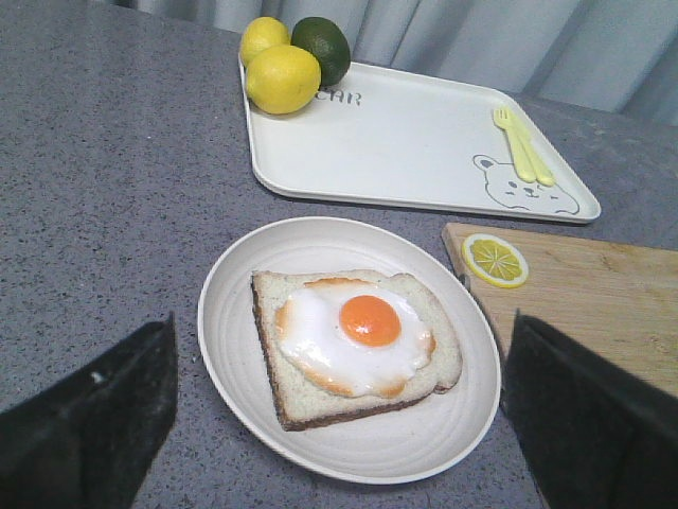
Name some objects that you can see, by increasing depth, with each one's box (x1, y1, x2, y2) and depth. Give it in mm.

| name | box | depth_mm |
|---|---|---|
| bread slice | [251, 269, 462, 431] | 292 |
| white round plate | [197, 217, 500, 485] | 311 |
| fried egg | [276, 278, 435, 398] | 326 |
| lemon slice | [462, 233, 529, 288] | 448 |
| wooden cutting board | [443, 223, 678, 397] | 457 |
| yellow lemon | [246, 46, 321, 115] | 501 |
| yellow lemon | [239, 17, 290, 67] | 556 |
| white rectangular tray | [245, 63, 601, 223] | 572 |
| yellow plastic fork | [493, 107, 536, 183] | 595 |

